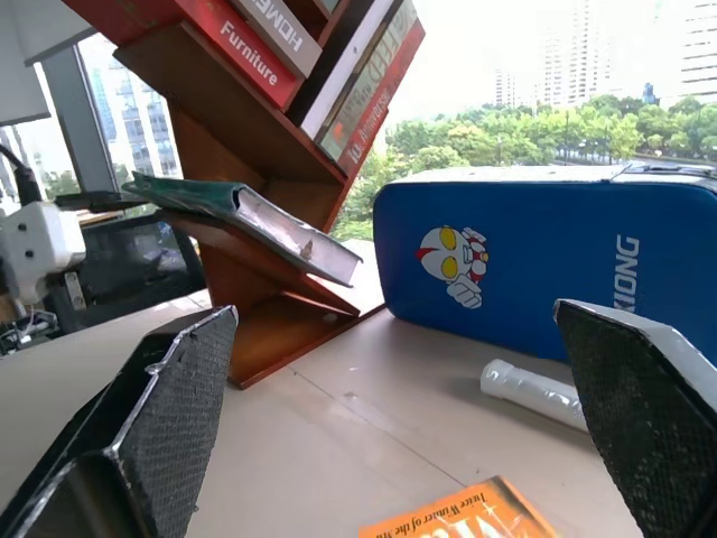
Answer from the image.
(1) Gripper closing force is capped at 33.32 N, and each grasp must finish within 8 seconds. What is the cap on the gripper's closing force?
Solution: The closing force is capped at 33.32 N.
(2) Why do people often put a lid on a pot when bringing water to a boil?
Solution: A lid traps heat and steam, so the water boils sooner.
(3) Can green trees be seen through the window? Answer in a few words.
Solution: Yes, green trees are visible.
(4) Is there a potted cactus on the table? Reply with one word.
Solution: No
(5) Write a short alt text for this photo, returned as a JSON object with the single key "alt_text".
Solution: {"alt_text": "A gripper's two dark jaws over a pale tabletop with a tilted wooden bookshelf, a blue case and an orange book, beside a window."}
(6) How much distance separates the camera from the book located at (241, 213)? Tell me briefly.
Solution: Looks like 14 inches.
